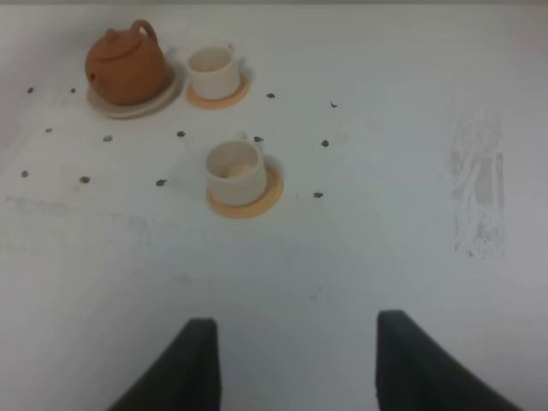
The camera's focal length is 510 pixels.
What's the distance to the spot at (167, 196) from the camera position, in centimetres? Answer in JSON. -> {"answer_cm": 50}
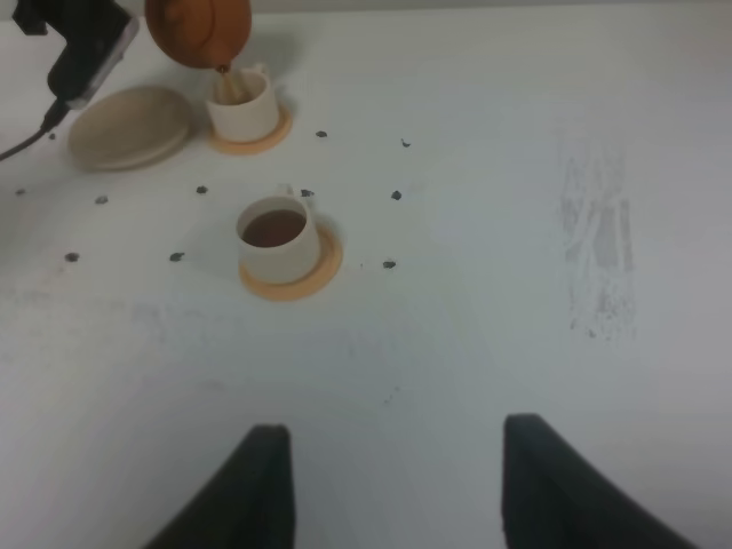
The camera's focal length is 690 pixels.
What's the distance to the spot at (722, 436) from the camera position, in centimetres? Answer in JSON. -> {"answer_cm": 37}
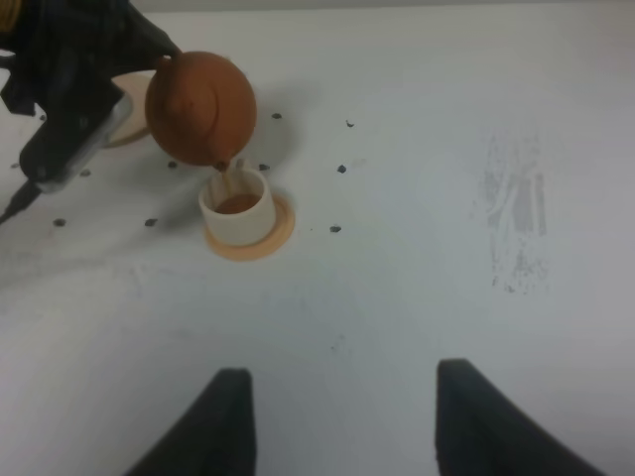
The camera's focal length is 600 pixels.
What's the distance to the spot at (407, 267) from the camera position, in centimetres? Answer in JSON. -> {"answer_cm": 45}
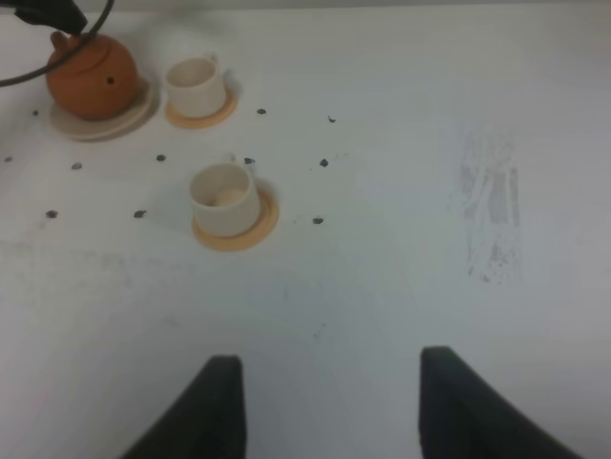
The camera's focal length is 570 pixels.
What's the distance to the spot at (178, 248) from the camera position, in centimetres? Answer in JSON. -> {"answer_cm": 48}
